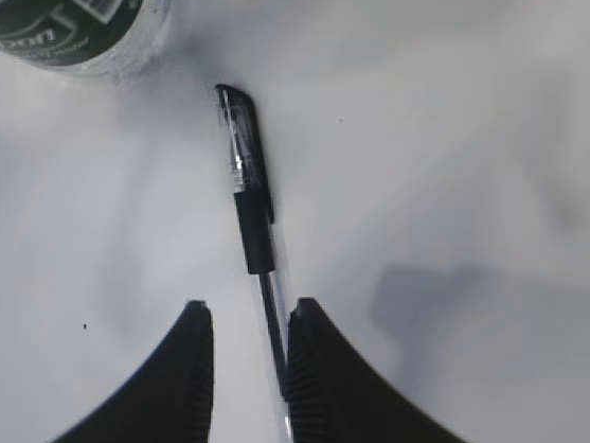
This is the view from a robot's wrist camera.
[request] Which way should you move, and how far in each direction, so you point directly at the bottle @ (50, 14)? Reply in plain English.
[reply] Needs 4.9 cm to the left and 6.3 cm up to point at the bottle @ (50, 14).
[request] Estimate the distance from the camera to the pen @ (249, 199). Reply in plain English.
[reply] Roughly 18.4 cm.
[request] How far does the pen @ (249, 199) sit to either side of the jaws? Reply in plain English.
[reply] Roughly 0.2 cm to the right.
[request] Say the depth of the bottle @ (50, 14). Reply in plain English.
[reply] Roughly 13.2 cm.
